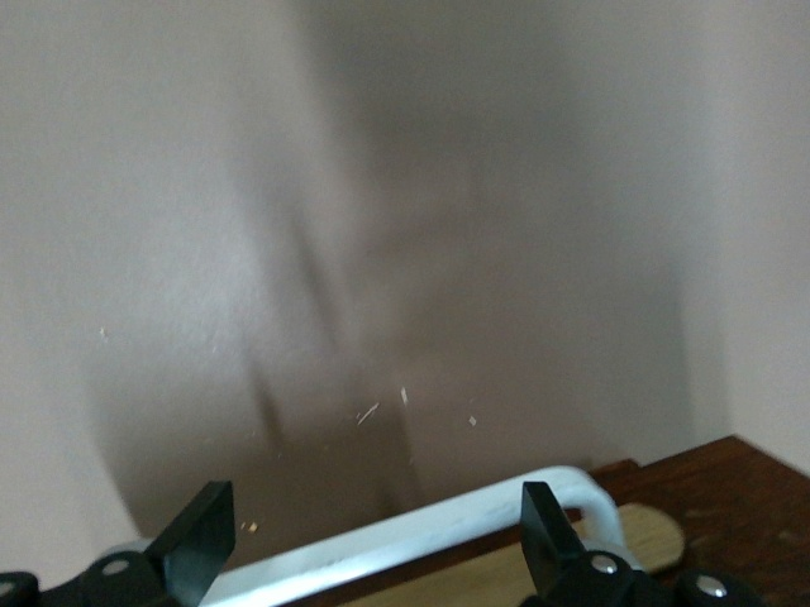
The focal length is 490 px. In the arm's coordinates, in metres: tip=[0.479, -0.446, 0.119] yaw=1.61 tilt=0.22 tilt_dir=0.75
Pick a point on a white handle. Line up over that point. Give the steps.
White handle: pixel (418, 538)
Spot straight below the gripper: (359, 362)
Error right in the image: about 0.012 m
Error up in the image: about -0.011 m
Image right, in the arm's axes = (cos(yaw), sin(yaw)) = (cos(1.61), sin(1.61)) = (-0.039, 0.999)
Image up, in the arm's axes = (-sin(yaw), cos(yaw)) = (-0.999, -0.039)
Move = error right * image right + error up * image up = 0.012 * (-0.039, 0.999) + (-0.011) * (-0.999, -0.039) = (0.011, 0.012) m
New position = tip + move = (0.479, -0.446) + (0.011, 0.012) = (0.490, -0.434) m
Distance to move = sqrt(0.011^2 + 0.012^2) = 0.016 m
Lined up before moving (within 0.02 m)? 0.016 < 0.02, so yes
